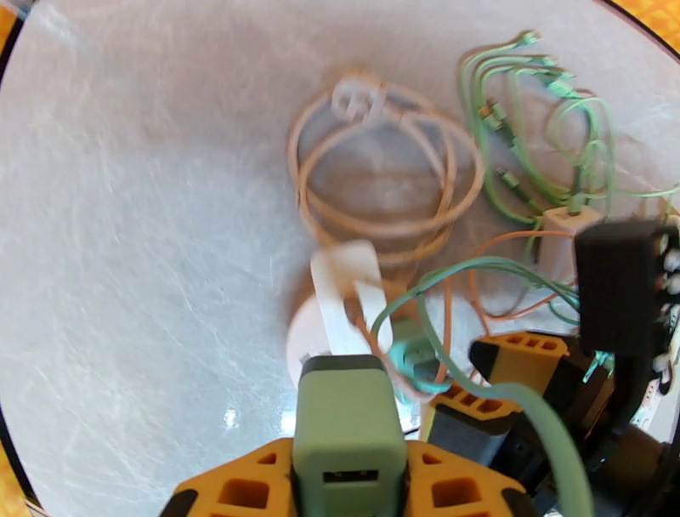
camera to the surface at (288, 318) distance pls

approximately 254 millimetres

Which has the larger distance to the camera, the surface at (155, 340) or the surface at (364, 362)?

the surface at (155, 340)

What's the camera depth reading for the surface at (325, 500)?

approximately 68 millimetres

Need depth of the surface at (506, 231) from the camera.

approximately 260 millimetres

